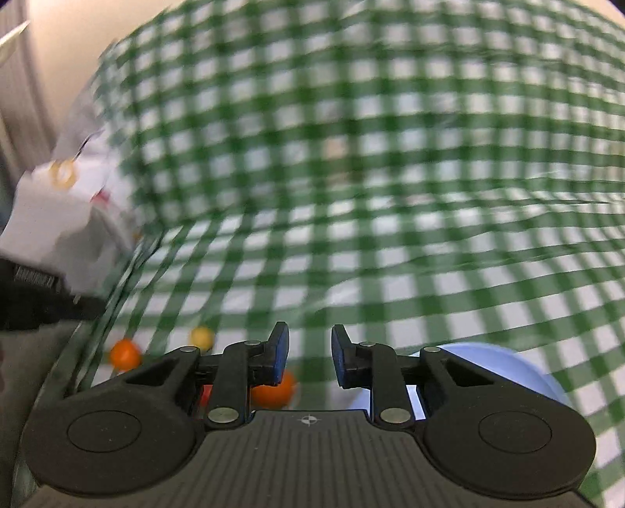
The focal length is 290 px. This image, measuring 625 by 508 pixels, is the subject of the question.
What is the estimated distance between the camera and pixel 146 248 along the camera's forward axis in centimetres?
44.1

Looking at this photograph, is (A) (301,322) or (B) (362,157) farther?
(B) (362,157)

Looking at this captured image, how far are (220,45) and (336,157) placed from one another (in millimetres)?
267

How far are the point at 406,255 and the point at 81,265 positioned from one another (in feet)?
1.468

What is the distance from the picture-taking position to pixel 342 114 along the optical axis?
39.3cm

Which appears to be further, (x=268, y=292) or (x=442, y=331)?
(x=268, y=292)

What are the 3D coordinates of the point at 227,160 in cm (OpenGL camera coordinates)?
(-13.3, 16.1, -43.9)

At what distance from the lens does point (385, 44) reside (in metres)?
0.331

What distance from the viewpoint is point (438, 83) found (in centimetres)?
35.4

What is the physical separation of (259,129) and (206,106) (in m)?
0.096

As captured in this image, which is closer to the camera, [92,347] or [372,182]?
[92,347]

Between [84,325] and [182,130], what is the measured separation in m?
0.332

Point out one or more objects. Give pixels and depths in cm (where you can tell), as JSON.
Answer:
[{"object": "small yellow fruit", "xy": [202, 336], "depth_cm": 28.4}, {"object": "orange fruit", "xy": [273, 386]}, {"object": "light blue plate", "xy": [519, 371], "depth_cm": 18.7}]

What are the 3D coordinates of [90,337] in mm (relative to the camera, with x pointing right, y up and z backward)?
(-293, -103, -301)

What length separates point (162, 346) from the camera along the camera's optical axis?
0.295 metres

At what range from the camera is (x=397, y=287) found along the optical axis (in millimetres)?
308

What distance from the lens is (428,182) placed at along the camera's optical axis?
435 millimetres

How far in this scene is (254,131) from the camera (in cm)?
41.3
